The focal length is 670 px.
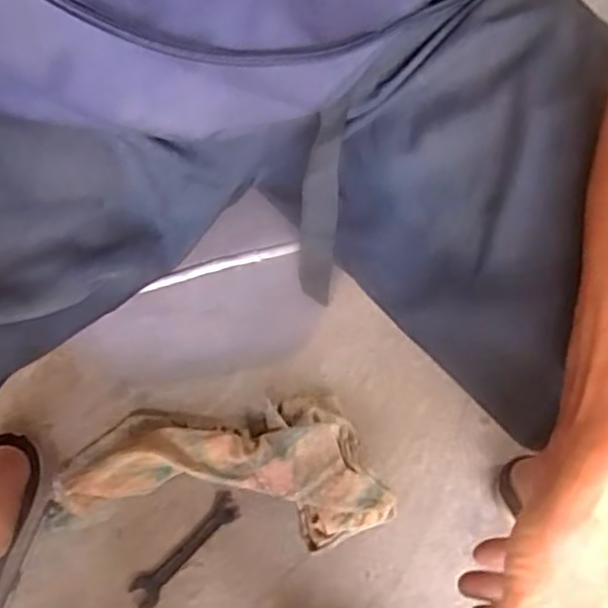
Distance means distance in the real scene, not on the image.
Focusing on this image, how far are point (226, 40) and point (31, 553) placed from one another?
618mm

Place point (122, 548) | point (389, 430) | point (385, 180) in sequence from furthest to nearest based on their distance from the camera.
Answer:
point (389, 430) → point (122, 548) → point (385, 180)

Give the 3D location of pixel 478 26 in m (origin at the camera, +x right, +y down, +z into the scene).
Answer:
(0.097, -0.155, 0.374)

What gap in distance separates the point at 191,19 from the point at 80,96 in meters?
0.06

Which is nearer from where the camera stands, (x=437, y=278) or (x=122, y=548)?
(x=437, y=278)

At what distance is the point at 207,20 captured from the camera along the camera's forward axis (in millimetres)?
285

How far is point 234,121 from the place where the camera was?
13.20 inches

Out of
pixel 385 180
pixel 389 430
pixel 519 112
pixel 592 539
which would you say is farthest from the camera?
pixel 389 430

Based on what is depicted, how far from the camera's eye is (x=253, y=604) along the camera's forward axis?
70.7cm

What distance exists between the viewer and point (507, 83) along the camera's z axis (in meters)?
0.37

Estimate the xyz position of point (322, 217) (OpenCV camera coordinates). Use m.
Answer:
(0.012, -0.058, 0.445)

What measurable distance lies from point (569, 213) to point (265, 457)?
1.441ft

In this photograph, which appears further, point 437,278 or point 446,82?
point 437,278

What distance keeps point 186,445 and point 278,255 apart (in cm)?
31.4

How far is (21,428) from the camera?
737 mm

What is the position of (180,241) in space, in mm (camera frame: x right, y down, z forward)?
(-84, -42, 447)

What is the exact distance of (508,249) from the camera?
1.317ft

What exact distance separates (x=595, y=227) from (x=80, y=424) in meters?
0.61

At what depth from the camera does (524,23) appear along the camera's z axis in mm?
373

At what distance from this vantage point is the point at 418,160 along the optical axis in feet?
1.37

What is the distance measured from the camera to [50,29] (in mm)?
271

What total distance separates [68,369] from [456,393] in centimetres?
46.2

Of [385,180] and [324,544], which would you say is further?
[324,544]
